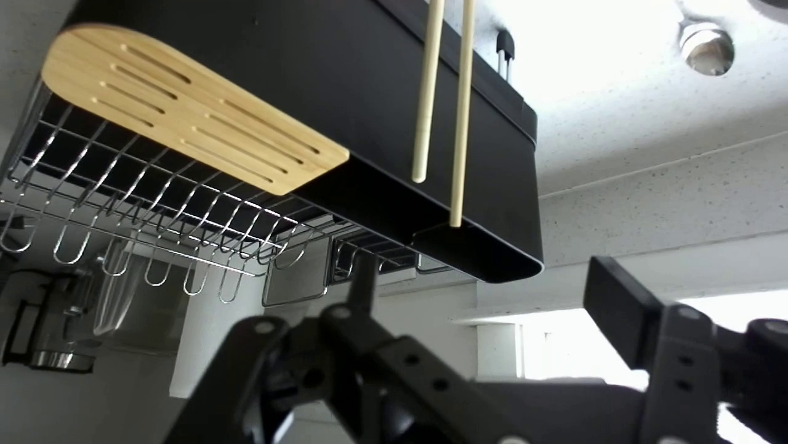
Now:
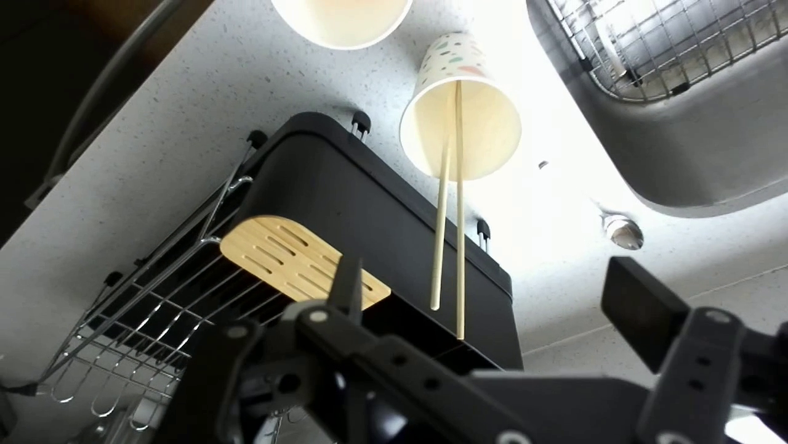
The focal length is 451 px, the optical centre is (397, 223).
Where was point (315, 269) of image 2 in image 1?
[220, 121]
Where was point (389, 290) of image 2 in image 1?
[347, 152]
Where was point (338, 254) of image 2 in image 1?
[251, 98]
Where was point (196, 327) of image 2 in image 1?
[143, 172]
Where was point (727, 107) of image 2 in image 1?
out of view
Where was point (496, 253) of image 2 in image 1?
[520, 81]
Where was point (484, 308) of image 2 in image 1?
[497, 164]
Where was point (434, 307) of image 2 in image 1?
[418, 179]
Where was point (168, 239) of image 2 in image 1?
hidden
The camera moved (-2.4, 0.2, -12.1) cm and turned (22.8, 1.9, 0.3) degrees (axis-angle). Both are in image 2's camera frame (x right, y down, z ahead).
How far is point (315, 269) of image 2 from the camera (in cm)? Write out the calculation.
In image 1: (220, 121)
Lens distortion: small
With the camera's turn undone = (220, 121) rotated by (-22.8, -1.9, -0.3) degrees = (204, 304)
Disparity in x = 204 − 315 = -111 px
Pixels from centre = 204 − 397 = -193 px
Depth = (focal length × move right − pixels from centre × move ahead) ÷ disparity = (451 × (-2.4) − (-193) × (-12.1)) ÷ (-111) = (-1082.4 − 2335.3) ÷ (-111) = -3417.7 ÷ (-111) = 30.8 cm
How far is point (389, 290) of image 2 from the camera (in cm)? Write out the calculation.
In image 1: (347, 152)
Lens distortion: small
With the camera's turn undone = (347, 152) rotated by (-22.8, -1.9, -0.3) degrees = (331, 335)
Disparity in x = 331 − 389 = -58 px
Pixels from centre = 331 − 397 = -66 px
Depth = (focal length × move right − pixels from centre × move ahead) ÷ disparity = (451 × (-2.4) − (-66) × (-12.1)) ÷ (-58) = (-1082.4 − 798.6) ÷ (-58) = -1881 ÷ (-58) = 32.4 cm
